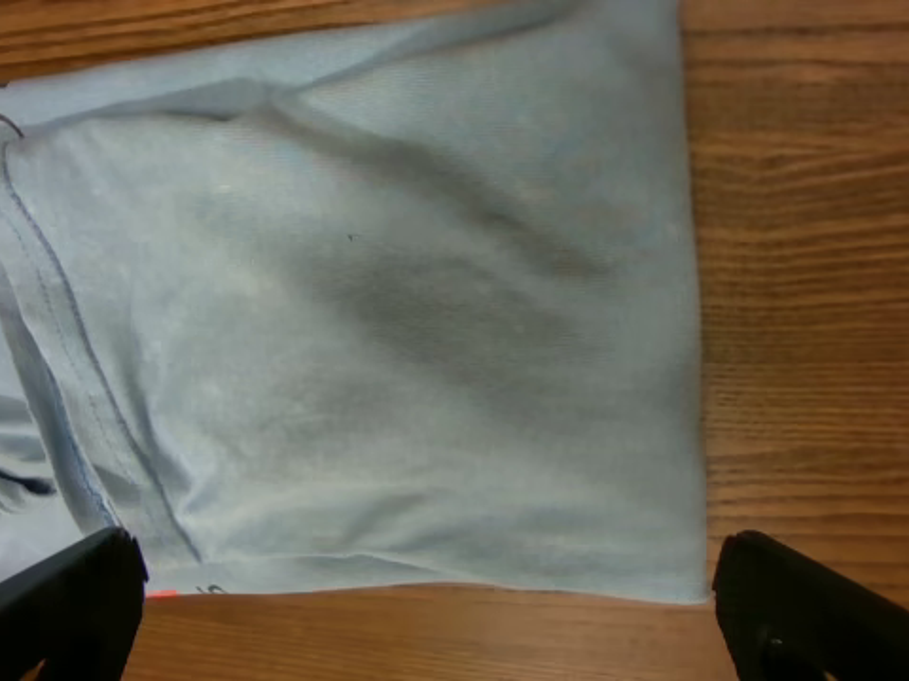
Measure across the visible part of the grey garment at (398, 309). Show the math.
Physical size ≈ 23.8 cm
Edges: (5, 323), (695, 299)
Size in pixels = √((695 − 5)² + (323 − 299)²) = 690 px
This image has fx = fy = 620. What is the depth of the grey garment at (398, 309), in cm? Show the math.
Depth = focal length × physical size ÷ size in pixels = 620 × 23.8 ÷ 690 = 21.4 cm
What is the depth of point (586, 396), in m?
0.200
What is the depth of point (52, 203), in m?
0.204
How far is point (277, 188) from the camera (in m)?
0.187
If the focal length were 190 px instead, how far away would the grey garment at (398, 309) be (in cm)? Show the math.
Depth = focal length × physical size ÷ size in pixels = 190 × 23.8 ÷ 690 = 6.6 cm
